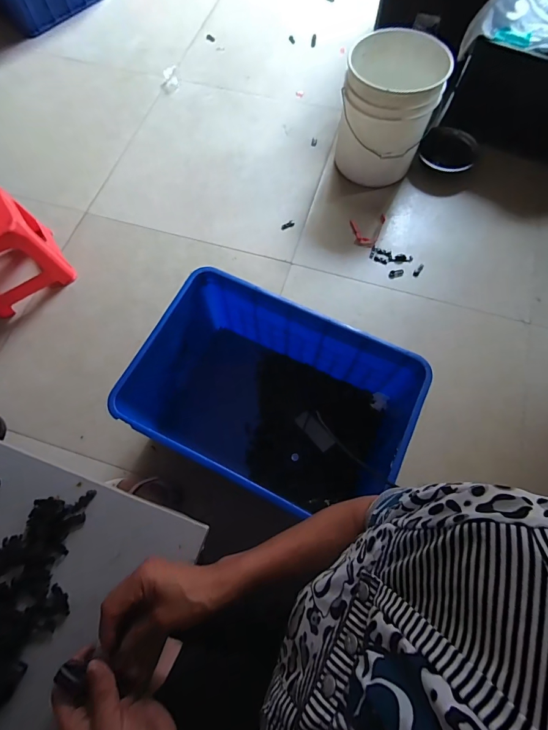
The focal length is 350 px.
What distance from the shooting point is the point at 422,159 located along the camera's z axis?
1.407m

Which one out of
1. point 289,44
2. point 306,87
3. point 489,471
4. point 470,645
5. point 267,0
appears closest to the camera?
point 470,645

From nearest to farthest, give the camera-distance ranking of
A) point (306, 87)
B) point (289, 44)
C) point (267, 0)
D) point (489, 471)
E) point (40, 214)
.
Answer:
1. point (489, 471)
2. point (40, 214)
3. point (306, 87)
4. point (289, 44)
5. point (267, 0)

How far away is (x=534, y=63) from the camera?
120.7 cm

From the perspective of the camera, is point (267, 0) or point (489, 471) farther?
point (267, 0)

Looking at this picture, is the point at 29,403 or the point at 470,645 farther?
the point at 29,403

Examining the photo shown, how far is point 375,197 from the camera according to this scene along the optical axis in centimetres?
136.2

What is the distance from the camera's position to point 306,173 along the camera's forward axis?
1.431 m

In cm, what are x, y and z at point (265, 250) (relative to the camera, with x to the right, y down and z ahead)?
(-3.2, -41.1, 127.8)

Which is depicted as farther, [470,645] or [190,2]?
[190,2]

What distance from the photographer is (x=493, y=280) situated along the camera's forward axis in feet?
3.984

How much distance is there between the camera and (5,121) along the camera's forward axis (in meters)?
1.534

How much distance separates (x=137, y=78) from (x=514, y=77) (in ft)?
5.144

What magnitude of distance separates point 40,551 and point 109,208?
4.271 feet

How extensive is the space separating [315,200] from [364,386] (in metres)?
0.786

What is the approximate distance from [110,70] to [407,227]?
157.1 centimetres

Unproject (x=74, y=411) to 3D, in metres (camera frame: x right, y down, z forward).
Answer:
(-0.618, 0.143, 1.097)

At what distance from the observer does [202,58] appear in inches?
68.22

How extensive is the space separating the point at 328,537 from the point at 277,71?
198.3cm

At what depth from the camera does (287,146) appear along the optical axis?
1492 mm

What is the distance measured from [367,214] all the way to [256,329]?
68.6 centimetres

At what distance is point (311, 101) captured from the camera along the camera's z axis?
1573 mm

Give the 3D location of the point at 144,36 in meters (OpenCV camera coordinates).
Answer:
(-0.648, -1.640, 1.770)
